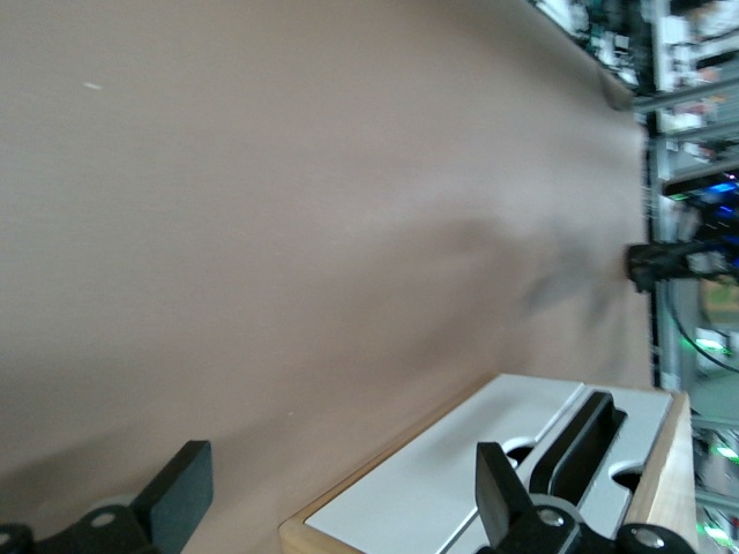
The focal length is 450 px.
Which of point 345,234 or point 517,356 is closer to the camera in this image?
point 345,234

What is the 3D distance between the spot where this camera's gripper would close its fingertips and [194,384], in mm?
139

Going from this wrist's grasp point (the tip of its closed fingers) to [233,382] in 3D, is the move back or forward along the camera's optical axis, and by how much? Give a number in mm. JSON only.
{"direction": "forward", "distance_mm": 120}

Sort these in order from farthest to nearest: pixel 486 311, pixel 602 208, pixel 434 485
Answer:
1. pixel 602 208
2. pixel 486 311
3. pixel 434 485

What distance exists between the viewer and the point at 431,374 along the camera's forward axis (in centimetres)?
46.2

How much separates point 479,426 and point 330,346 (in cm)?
17.7

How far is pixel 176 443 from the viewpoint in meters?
0.256

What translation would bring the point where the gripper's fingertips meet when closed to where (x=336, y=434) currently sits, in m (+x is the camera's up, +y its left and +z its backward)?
(-0.059, 0.019, -0.190)

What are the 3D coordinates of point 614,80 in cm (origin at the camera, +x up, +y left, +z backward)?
(50.5, -60.4, -110.9)

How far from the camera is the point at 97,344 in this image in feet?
0.739

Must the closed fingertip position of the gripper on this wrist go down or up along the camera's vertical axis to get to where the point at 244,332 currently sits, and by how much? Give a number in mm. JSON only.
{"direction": "up", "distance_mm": 29}

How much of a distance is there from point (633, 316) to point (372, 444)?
1116 millimetres

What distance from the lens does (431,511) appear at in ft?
1.046

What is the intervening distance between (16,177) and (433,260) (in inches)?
13.74

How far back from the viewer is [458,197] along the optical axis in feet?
1.672

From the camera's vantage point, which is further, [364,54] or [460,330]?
[460,330]

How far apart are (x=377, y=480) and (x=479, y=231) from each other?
1.038 feet

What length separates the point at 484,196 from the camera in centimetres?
55.8

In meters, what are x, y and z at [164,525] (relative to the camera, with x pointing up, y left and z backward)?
(-0.064, 0.055, -0.117)

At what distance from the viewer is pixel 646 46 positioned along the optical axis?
133.1cm

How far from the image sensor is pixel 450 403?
49.0 cm

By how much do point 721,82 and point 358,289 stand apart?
132.0 centimetres

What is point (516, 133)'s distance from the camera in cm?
64.1

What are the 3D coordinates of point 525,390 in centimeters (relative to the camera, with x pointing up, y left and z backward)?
(-11.9, -16.7, -48.7)

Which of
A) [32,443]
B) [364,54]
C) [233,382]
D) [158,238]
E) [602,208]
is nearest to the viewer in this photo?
[32,443]

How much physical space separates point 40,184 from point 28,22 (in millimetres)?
74

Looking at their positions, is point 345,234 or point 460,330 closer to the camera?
point 345,234
